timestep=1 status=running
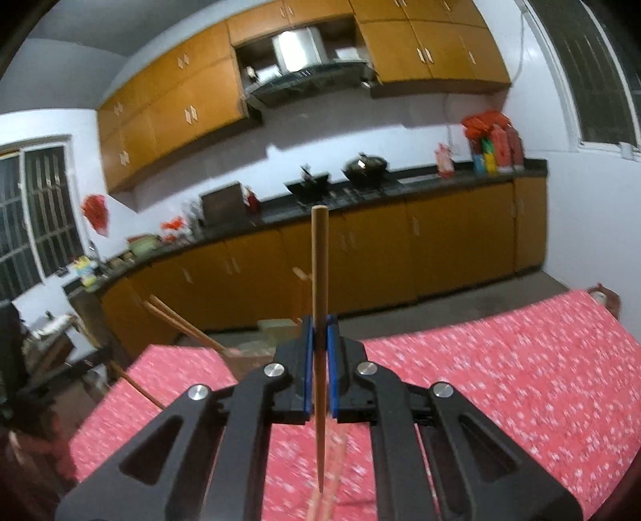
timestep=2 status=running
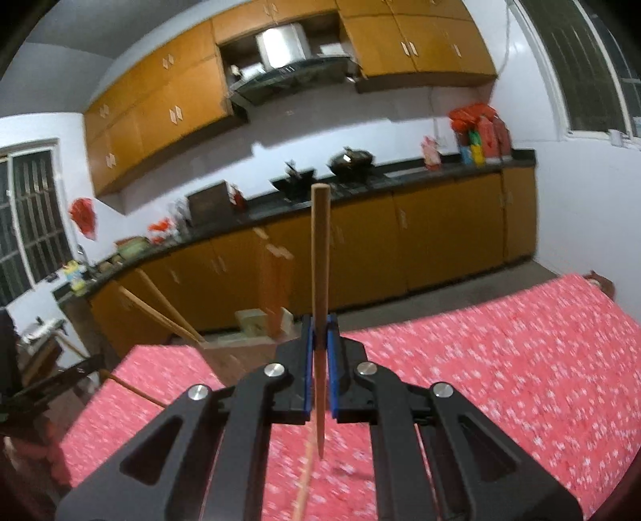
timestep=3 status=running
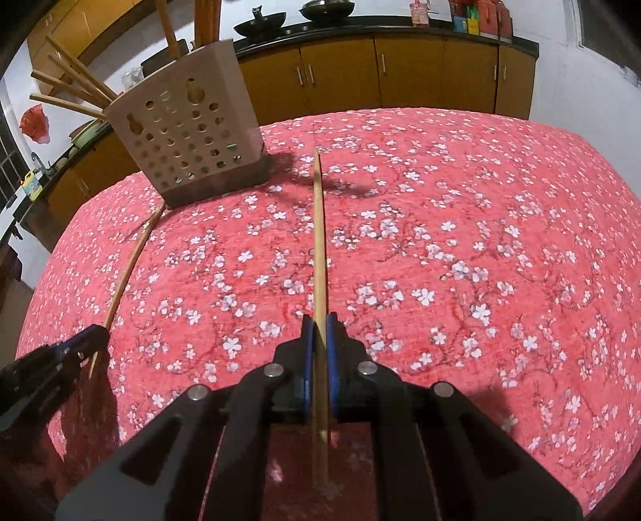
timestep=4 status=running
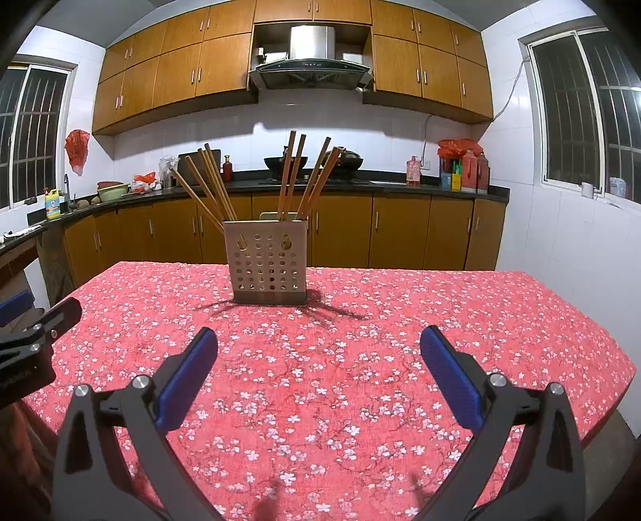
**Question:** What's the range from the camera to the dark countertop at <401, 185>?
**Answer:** about 1.63 meters

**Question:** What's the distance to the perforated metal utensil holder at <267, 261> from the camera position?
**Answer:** about 0.38 meters

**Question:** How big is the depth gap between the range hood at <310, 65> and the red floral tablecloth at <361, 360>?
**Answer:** about 1.00 meters

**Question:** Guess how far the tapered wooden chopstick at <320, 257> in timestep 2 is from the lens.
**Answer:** about 0.09 meters

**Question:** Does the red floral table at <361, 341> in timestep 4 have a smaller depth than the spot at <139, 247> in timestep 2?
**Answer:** yes

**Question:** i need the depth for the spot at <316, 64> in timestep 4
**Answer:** about 1.28 meters

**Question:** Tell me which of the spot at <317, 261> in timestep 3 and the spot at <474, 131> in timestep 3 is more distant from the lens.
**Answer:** the spot at <474, 131> in timestep 3

